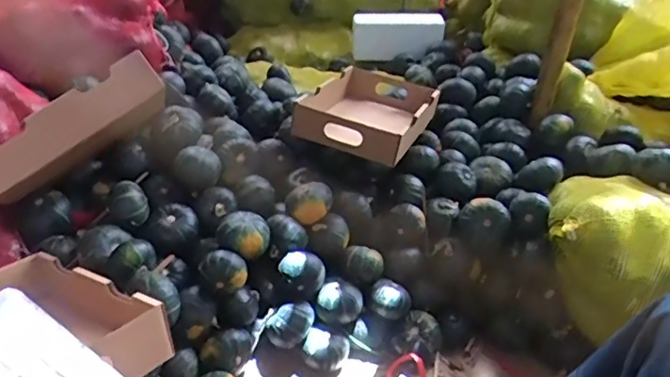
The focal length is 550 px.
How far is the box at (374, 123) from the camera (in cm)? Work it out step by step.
Endpoints: (302, 95), (422, 132)
Real size ~ 26.3 cm
Size in the image = sqrt((422 - 302)**2 + (132 - 95)**2) = 126 px
Distance = focal length * real size / size in the image = 550 * 26.3 / 126 = 114.8 cm
